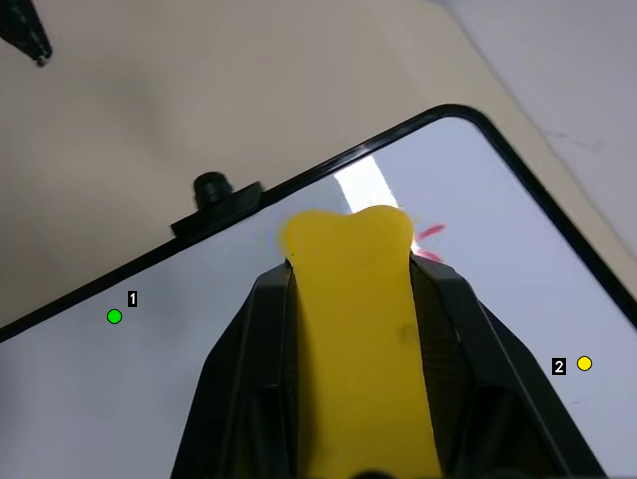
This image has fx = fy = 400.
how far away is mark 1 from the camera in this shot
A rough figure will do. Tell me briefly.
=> Somewhere near 13 cm.
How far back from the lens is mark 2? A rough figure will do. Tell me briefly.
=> It's roughly 10 cm from the lens.
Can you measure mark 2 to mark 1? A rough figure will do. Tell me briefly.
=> Estimated: 13 cm.
